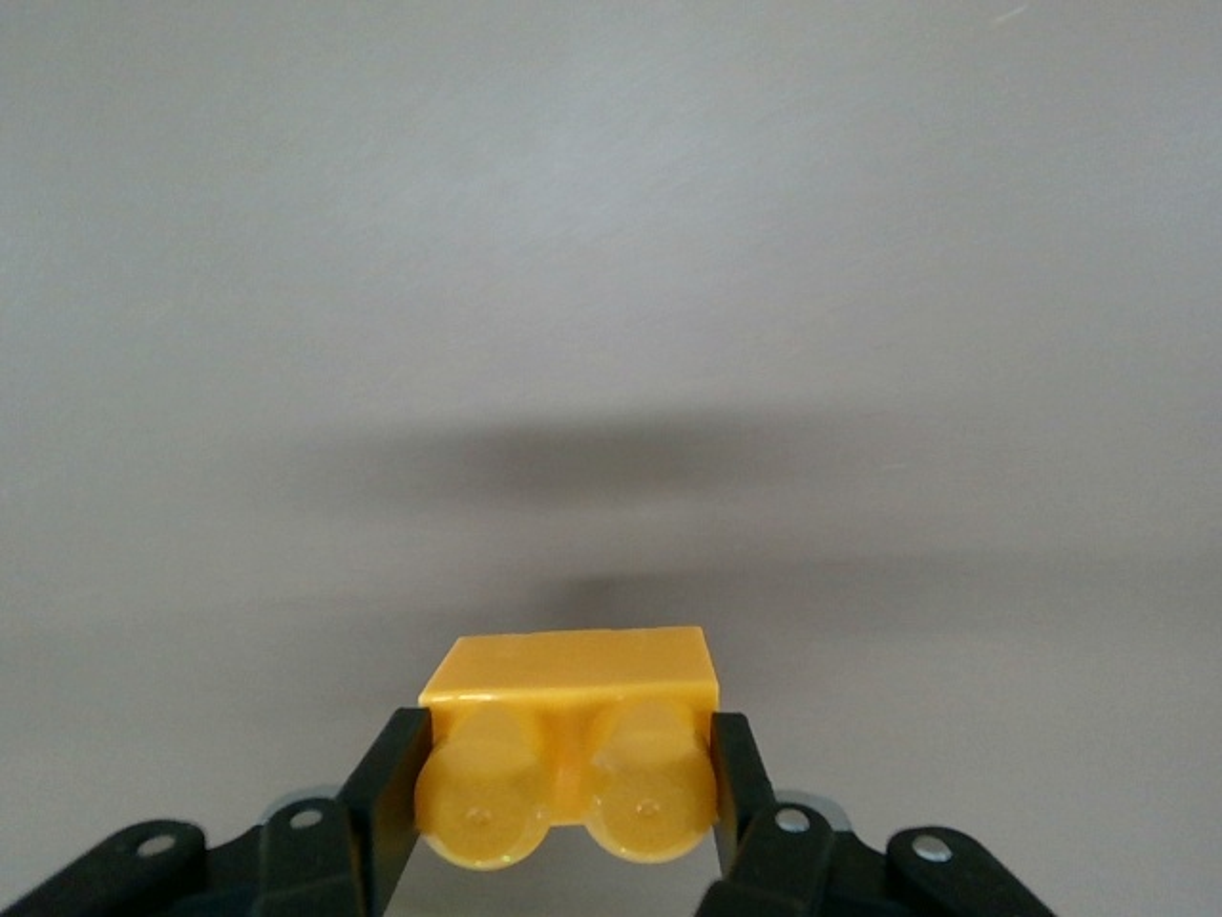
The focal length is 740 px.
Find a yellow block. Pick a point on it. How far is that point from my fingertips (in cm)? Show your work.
Where the fingertips would meet: at (570, 746), depth ≈ 16.4 cm
Yellow block: at (562, 726), depth ≈ 15.6 cm
Forward = object depth - fingertip depth = 15.6 - 16.4 = -0.8 cm
Right of the fingertips ≈ -0.1 cm
Down from the fingertips ≈ -0.7 cm
Distance = √(forward² + right² + down²) = √((-0.8)² + (-0.1)² + (-0.7)²) = 1.1 cm
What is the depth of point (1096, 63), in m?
0.25
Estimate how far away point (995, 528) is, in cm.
28.3
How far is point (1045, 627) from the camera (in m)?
0.29
